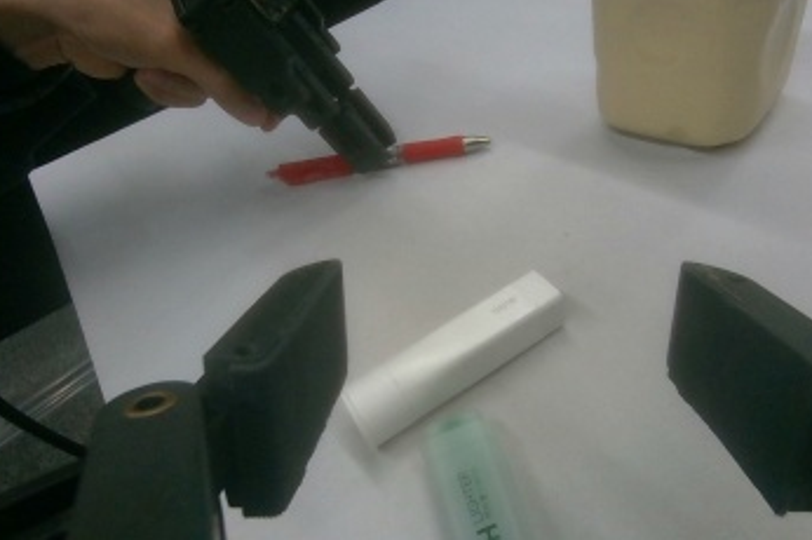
[request] The arm nudges the white tube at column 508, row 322 directly toward the cup. In which image direction does the white tube move, left or right? Return JSON.
[reply] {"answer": "right"}
[request] If this photo were mirrored left-to-right, would the cup then appear to the left of the white tube? Return JSON.
[reply] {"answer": "yes"}
